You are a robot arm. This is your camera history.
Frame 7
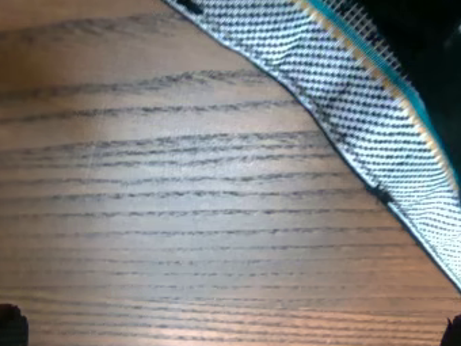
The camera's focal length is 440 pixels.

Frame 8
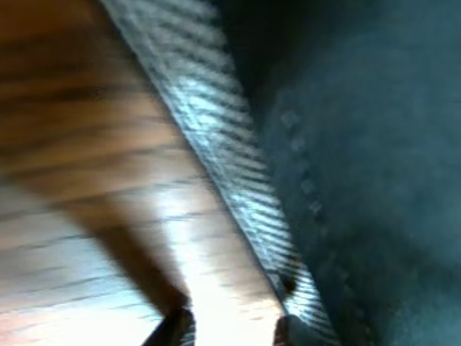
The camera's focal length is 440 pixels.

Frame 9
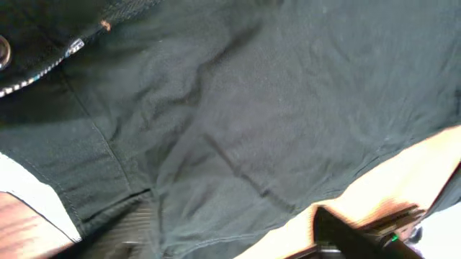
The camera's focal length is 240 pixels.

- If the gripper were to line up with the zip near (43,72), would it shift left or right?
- Left.
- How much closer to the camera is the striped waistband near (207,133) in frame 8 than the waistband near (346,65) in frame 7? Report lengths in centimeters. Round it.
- 5 centimetres.
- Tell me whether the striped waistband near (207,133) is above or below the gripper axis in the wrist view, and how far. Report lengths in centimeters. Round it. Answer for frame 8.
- Up 5 centimetres.
